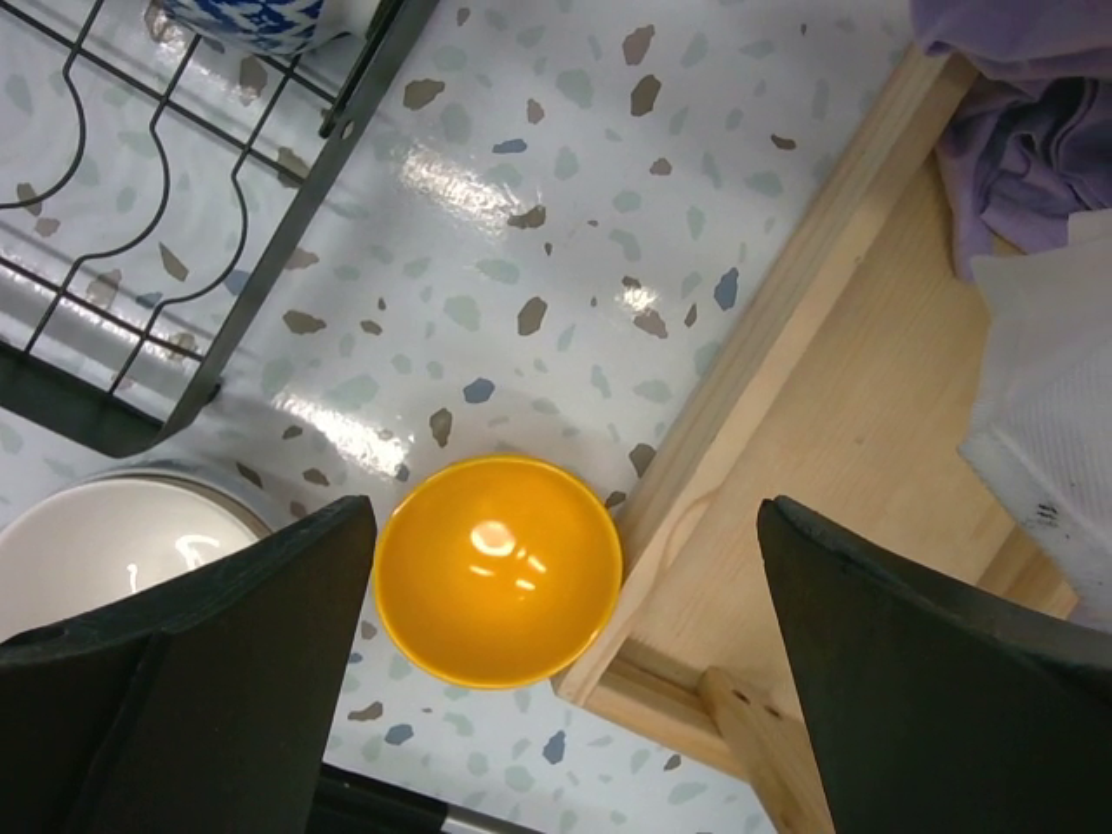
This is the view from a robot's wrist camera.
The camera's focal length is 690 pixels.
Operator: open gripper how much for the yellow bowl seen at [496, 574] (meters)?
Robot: about 0.110 m
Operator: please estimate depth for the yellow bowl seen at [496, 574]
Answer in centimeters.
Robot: about 33.9 cm
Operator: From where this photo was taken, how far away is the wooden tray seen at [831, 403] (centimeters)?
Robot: about 37.2 cm
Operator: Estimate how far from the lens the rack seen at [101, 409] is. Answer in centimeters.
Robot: about 29.3 cm
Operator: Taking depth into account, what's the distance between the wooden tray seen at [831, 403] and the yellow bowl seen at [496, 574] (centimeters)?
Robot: about 20.1 cm
